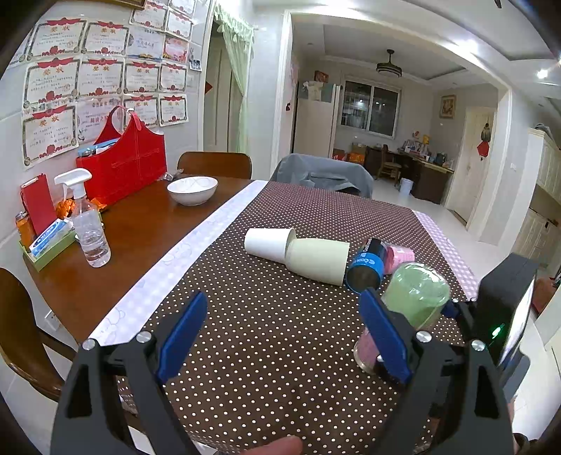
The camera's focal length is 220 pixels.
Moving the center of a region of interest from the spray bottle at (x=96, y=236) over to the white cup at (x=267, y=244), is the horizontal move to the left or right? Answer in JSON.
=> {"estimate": "right"}
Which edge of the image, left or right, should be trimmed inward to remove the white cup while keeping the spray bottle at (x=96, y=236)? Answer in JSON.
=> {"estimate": "right"}
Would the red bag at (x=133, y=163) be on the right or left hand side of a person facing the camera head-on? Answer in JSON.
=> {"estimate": "right"}
